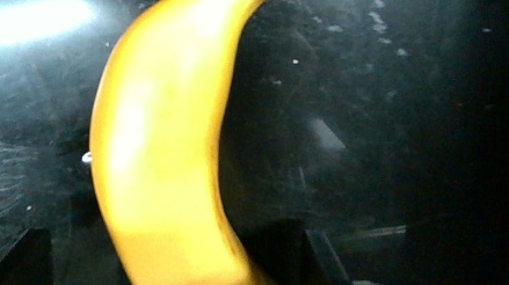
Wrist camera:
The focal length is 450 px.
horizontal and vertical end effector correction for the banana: left by 0.0 centimeters and up by 6.5 centimeters
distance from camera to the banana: 11.6 centimeters
